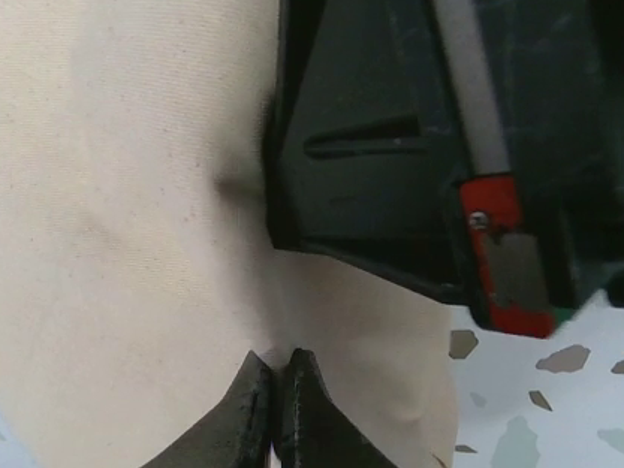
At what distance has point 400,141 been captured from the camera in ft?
0.32

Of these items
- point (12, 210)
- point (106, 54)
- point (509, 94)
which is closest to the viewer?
point (509, 94)

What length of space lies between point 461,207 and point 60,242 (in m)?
0.14

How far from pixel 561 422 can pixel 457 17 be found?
8.98 inches

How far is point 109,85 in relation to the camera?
14.7 centimetres

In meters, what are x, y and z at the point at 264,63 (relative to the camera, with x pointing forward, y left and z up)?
(0.131, 0.011, 0.038)

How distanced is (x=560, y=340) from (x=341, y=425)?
0.533 ft

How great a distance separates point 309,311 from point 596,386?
0.479ft

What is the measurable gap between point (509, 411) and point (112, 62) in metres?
0.20

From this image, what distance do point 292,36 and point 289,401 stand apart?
6.6 cm

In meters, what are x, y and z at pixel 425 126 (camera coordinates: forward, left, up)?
(0.065, -0.013, 0.012)

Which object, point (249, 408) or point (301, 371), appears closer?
point (249, 408)

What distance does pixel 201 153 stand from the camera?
13.8 cm

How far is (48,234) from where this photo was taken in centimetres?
17.4

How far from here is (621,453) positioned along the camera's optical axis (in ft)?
0.79

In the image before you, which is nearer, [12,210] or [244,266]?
[244,266]

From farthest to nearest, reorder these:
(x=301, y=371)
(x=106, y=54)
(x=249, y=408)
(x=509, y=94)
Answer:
(x=106, y=54), (x=301, y=371), (x=249, y=408), (x=509, y=94)

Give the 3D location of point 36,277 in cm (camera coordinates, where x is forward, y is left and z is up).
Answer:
(18.3, 8.7, -1.4)

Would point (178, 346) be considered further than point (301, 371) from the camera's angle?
Yes

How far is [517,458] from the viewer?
25.3 centimetres

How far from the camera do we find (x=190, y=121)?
0.450 feet

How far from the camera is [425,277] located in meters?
0.09

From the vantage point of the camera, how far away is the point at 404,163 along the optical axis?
98 millimetres
